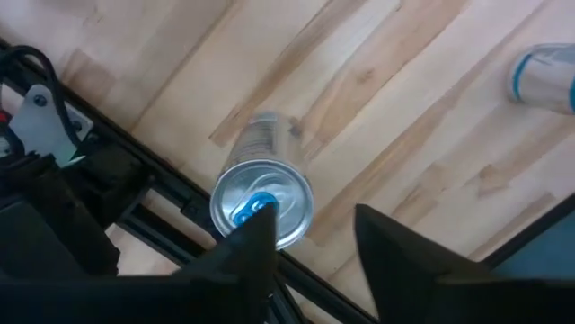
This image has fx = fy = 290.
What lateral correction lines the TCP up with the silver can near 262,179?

Estimate: 24 millimeters to the left.

